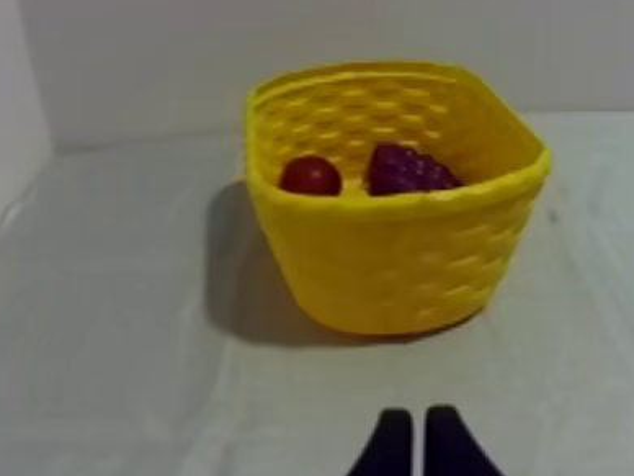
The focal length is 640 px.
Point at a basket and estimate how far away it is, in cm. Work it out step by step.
Pixel: (392, 246)
Opposite edges: (250, 199), (535, 199)
Size in the image = 535 - 250 = 285 px
Real size: about 16.5 cm
Depth = focal length * real size / size in the image = 640 * 16.5 / 285 = 37.1 cm
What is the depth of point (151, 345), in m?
0.41
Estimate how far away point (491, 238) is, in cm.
36.1
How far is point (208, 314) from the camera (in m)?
0.43
